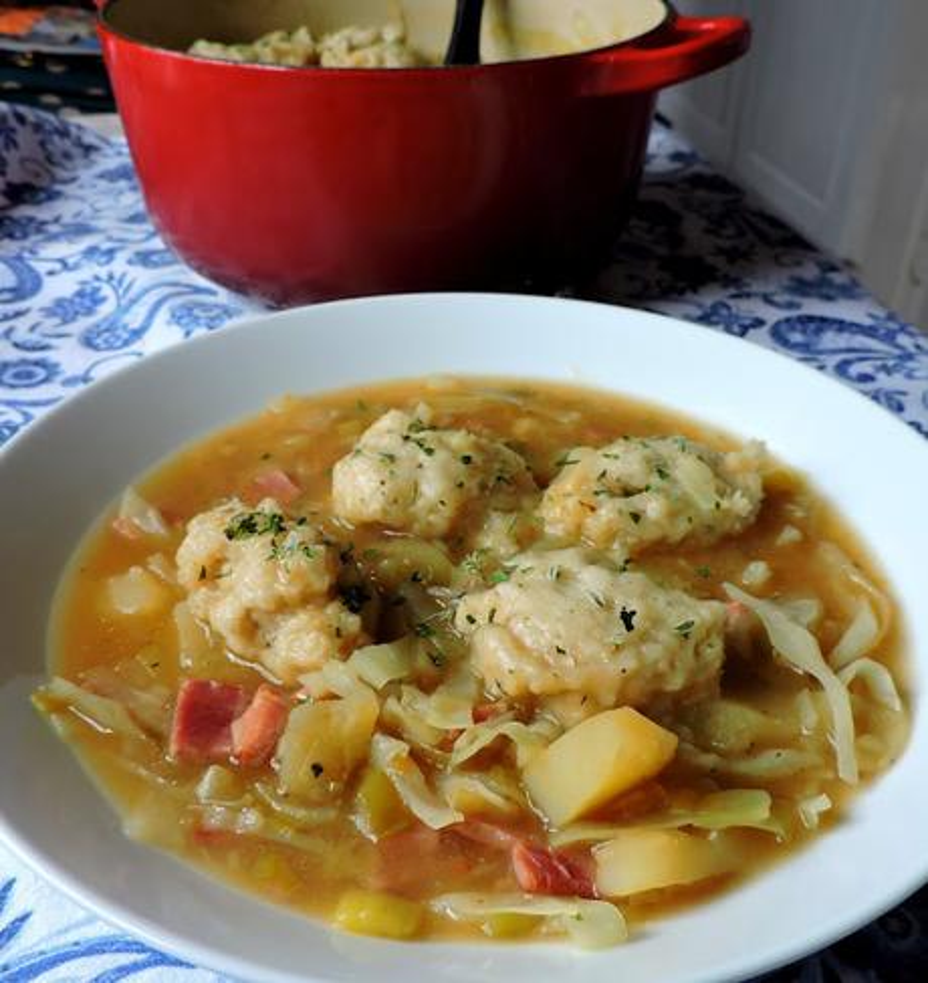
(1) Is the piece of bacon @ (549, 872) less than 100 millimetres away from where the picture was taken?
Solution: no
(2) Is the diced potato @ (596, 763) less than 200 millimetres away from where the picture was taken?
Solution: no
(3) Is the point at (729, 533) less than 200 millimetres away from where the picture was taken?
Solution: no
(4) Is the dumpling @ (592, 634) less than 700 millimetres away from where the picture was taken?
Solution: yes
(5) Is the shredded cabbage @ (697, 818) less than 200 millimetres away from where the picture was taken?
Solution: no
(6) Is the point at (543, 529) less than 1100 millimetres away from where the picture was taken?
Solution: yes
